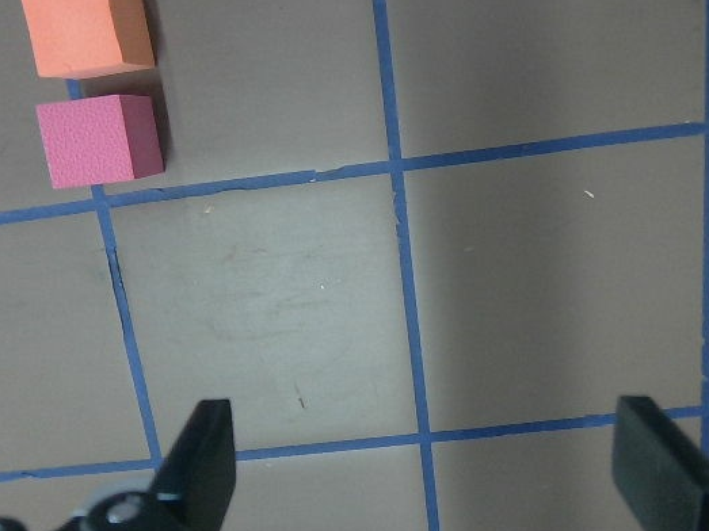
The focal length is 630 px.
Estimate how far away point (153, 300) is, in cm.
52.9
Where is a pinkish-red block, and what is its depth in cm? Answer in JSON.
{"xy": [99, 140], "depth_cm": 44.1}
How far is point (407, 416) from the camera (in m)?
0.547
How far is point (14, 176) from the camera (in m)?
0.508
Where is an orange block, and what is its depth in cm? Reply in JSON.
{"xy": [87, 18], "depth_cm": 42.2}
